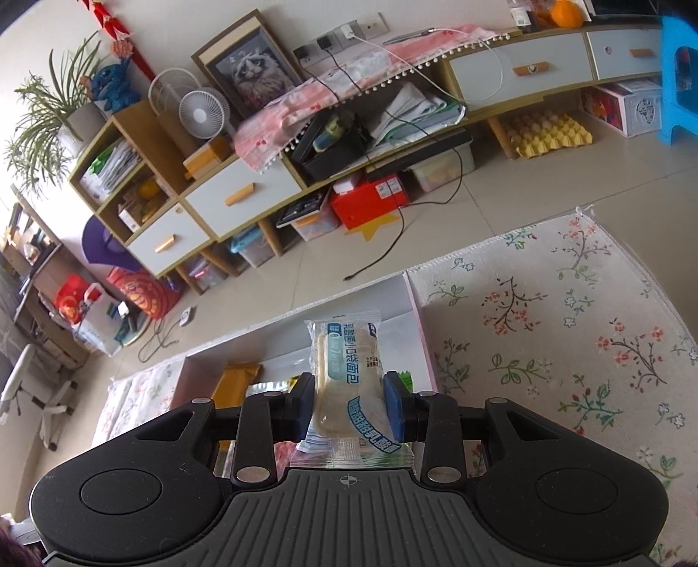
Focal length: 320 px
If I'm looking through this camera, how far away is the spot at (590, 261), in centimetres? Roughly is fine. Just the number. 21
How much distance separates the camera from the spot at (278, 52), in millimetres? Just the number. 821
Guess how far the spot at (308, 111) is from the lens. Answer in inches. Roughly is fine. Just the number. 30
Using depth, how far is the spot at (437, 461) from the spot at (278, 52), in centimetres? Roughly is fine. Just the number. 117
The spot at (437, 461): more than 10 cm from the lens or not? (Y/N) N.
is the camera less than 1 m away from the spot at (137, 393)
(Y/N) Y.
